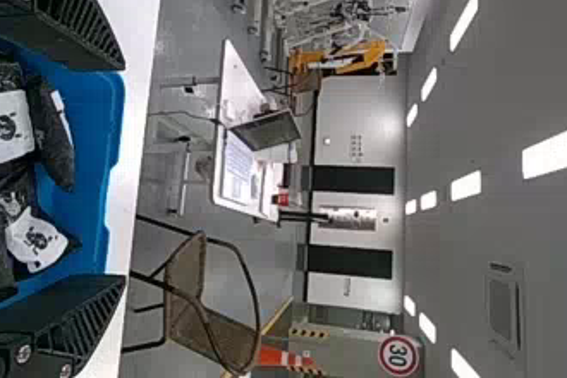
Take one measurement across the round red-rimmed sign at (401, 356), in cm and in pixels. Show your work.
Real size ≈ 45.0 cm
Endpoints: (378, 356), (418, 356)
Size in the image = 418 - 378 = 40 px
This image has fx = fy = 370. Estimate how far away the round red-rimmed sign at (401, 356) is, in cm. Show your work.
Distance from the camera = focal length * real size / size in the image = 370 * 45.0 / 40 = 416.2 cm
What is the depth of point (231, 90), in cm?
139.4
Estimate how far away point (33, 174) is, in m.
0.411
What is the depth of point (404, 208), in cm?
886.9
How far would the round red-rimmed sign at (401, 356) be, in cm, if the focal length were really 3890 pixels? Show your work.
Distance from the camera = focal length * real size / size in the image = 3890 * 45.0 / 40 = 4376.2 cm
